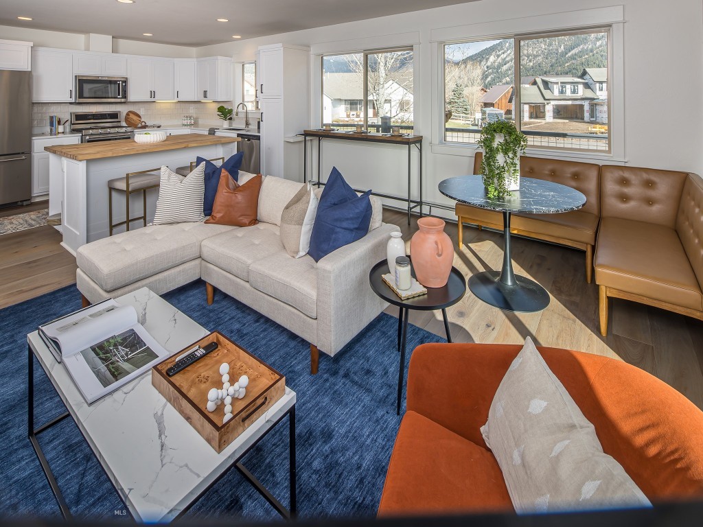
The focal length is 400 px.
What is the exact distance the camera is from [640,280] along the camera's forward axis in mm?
2334

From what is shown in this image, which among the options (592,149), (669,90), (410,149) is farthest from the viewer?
(410,149)

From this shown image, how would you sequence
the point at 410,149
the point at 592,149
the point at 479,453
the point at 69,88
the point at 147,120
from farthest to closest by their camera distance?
the point at 147,120
the point at 69,88
the point at 410,149
the point at 592,149
the point at 479,453

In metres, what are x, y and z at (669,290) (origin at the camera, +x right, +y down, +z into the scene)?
(1.77, 0.15, 2.24)

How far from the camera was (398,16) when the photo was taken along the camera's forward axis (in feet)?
15.7

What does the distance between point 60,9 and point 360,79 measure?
360cm

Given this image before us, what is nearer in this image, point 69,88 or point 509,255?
point 509,255

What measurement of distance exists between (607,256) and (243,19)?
5.05 meters

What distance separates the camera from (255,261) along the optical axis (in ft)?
8.04

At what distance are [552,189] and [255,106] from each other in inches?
223

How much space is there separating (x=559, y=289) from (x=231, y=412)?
2698 mm

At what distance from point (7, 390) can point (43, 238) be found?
2.63 m

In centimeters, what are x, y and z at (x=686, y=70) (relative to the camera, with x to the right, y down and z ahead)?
(267, -154, 321)

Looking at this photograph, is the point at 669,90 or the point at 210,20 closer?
the point at 669,90

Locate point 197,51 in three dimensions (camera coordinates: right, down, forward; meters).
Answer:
(-3.01, -4.13, 7.86)

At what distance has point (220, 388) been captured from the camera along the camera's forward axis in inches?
56.7

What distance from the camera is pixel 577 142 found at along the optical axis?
4008 millimetres

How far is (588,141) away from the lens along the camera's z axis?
393 cm

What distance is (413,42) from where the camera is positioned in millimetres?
4727

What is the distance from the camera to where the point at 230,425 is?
126 centimetres

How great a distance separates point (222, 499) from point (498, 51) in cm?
471

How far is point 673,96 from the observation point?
331 cm

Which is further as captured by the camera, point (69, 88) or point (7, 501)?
point (69, 88)
